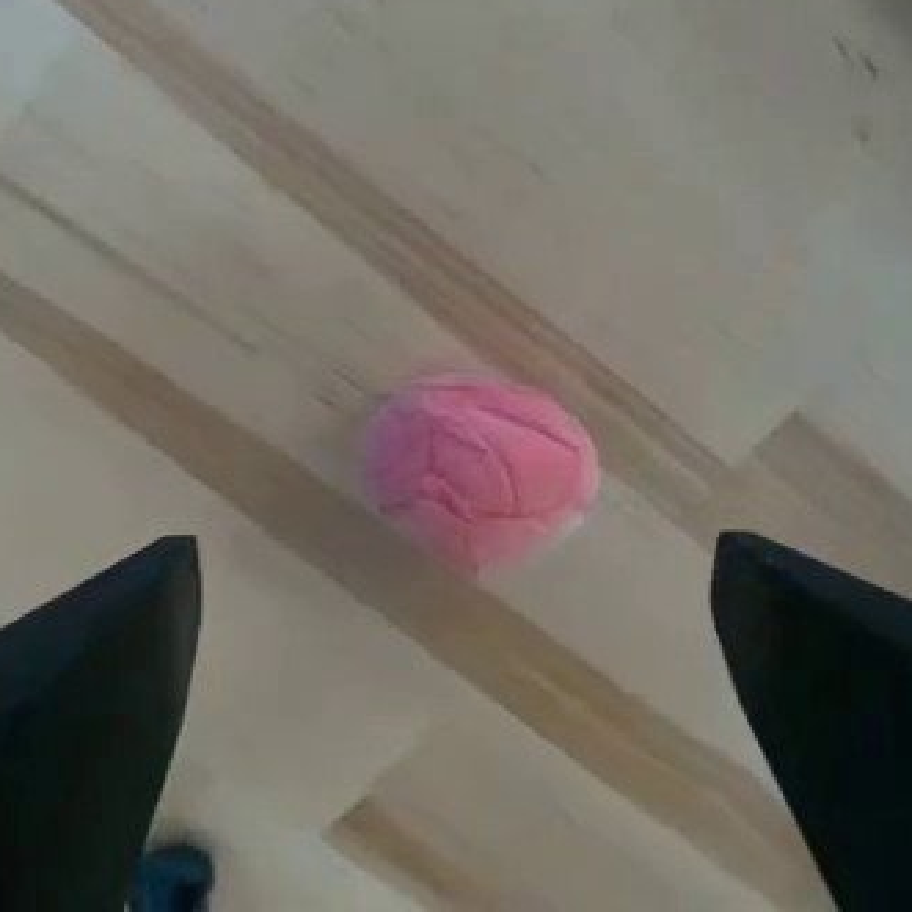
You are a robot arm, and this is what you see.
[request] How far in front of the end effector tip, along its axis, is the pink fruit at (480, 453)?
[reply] About 2.2 cm
